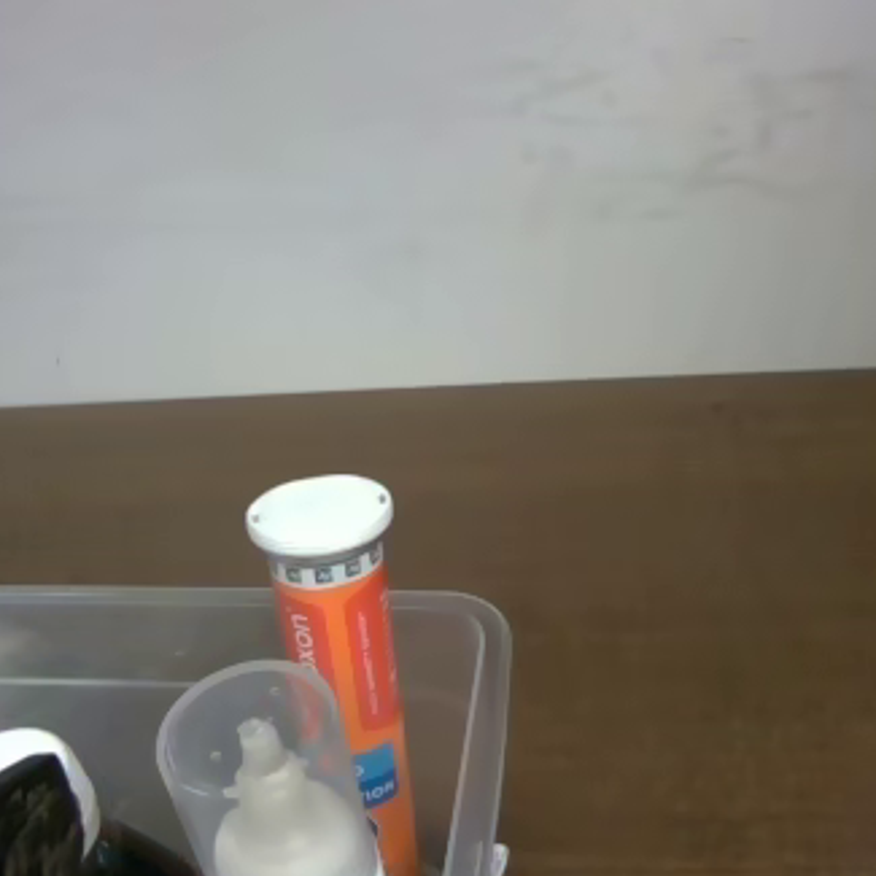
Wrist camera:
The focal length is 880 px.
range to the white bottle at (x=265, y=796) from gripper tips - 6.8 cm
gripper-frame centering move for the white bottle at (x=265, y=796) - 3.9 cm left and 3.8 cm down
